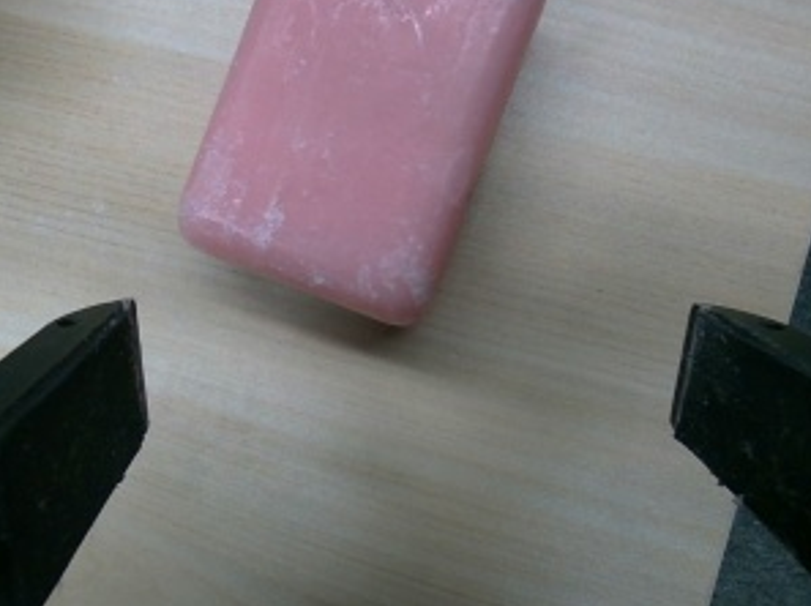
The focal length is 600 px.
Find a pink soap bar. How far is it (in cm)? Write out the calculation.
Location: (380, 58)
Endpoints: (237, 55), (487, 150)
Size in pixels = √((487 − 237)² + (150 − 55)²) = 267 px
Real size ≈ 4.9 cm
Distance = focal length × real size ÷ size in pixels = 600 × 4.9 ÷ 267 = 11.0 cm
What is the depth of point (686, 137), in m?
0.128
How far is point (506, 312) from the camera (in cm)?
13.3
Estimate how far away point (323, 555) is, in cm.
13.9
